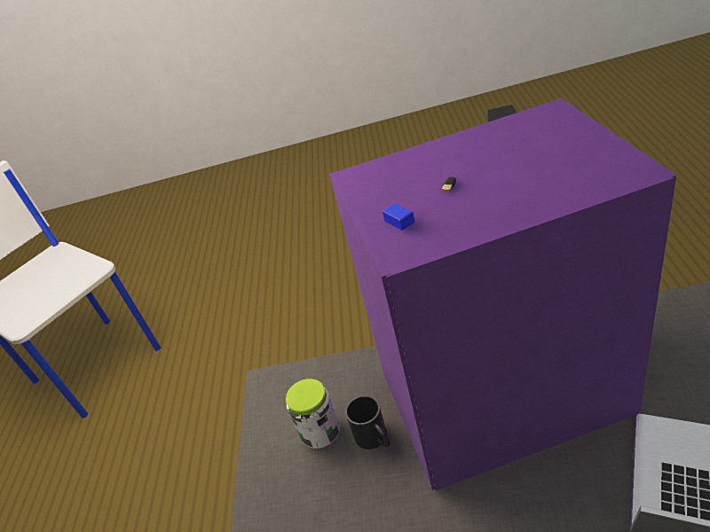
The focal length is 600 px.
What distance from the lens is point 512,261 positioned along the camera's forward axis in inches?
32.53

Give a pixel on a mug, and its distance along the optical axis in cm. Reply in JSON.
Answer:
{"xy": [371, 429], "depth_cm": 117.6}

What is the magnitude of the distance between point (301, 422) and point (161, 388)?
135.5 cm

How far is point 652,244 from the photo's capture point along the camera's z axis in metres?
0.882

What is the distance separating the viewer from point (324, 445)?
123.3cm

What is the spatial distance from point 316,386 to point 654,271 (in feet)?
2.138

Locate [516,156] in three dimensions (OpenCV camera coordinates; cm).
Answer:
(25.4, -17.2, 93.8)

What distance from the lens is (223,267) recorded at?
2.895 metres

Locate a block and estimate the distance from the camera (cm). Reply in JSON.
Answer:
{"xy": [398, 216], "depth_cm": 84.5}

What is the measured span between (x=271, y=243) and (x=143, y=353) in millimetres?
806

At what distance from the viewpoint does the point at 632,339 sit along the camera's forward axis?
3.299 feet

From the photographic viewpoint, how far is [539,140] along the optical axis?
3.152 feet

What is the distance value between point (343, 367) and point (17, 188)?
162.7cm

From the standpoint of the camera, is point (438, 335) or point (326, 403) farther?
point (326, 403)

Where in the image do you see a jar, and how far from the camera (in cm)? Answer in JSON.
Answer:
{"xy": [312, 413], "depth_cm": 117.2}

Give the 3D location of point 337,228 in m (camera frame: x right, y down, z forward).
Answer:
(-0.085, -0.186, 2.946)

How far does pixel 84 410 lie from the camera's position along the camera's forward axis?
2.316m

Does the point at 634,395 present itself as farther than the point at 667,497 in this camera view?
Yes

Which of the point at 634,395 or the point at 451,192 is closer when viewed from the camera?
the point at 451,192

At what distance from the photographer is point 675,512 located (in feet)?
3.244
